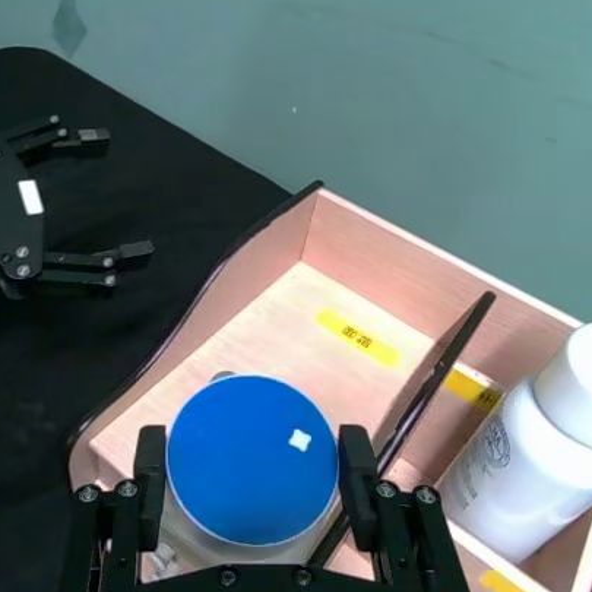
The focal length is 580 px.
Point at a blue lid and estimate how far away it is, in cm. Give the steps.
Location: (250, 445)
Edges: (167, 460), (336, 460)
Size in pixels = 336 - 167 = 169 px
True size ≈ 4.7 cm
Depth = focal length * true size / size in pixels = 580 * 4.7 / 169 = 16.1 cm
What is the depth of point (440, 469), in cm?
29.1
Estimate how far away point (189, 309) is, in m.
0.274
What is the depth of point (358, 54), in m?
0.455
